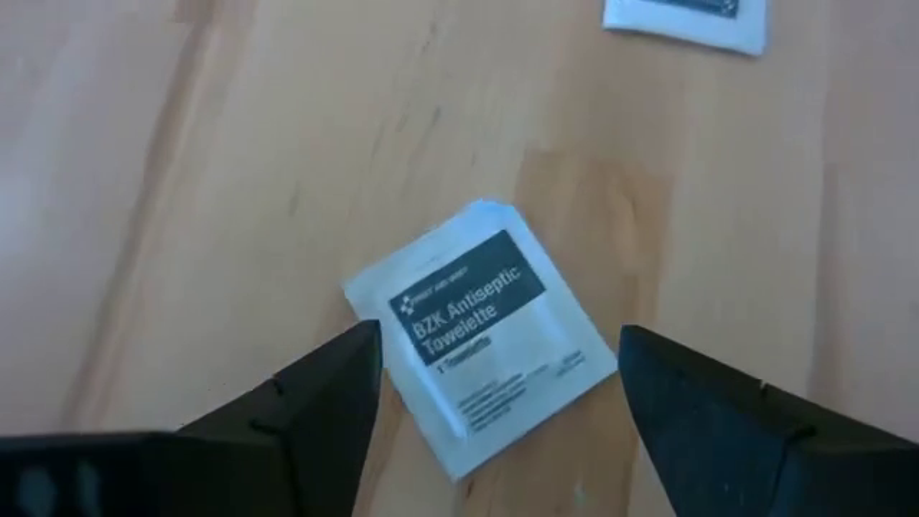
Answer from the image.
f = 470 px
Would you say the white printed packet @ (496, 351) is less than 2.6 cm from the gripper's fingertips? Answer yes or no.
Yes.
